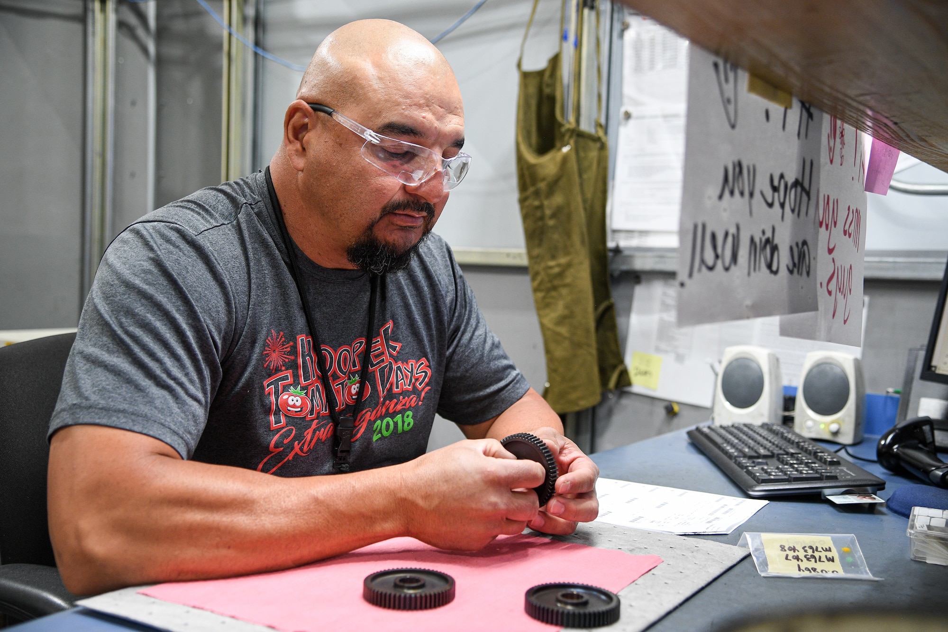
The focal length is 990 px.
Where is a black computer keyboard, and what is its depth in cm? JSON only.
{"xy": [779, 461], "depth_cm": 136.2}
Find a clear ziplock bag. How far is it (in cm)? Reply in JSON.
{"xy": [807, 554], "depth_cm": 102.2}
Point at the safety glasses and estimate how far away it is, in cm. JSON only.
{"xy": [403, 155], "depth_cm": 123.3}
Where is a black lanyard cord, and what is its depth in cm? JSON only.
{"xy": [317, 348], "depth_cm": 120.6}
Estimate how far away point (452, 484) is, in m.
0.98
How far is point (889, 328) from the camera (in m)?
1.79
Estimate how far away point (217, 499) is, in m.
0.94
